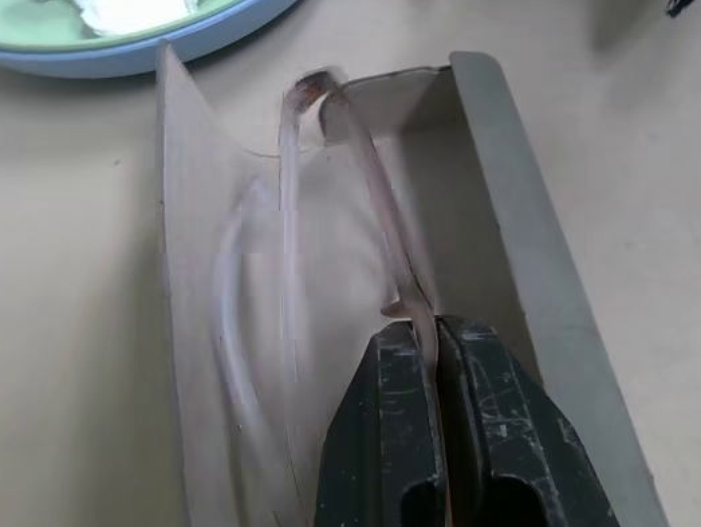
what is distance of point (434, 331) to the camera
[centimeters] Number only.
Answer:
9.3
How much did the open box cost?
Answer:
I can't tell what the box cost from a photo.
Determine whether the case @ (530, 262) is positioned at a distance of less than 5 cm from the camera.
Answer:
No.
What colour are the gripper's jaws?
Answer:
The gripper's jaws are black, with some pale scratches.
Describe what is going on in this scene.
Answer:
A gripper reaches over an open, grey-white box on a pale surface, with a thin strip between its jaws. Pale, see-through strips appear in the box, and part of a round, blue-rimmed object with a green inside shows at the top left.
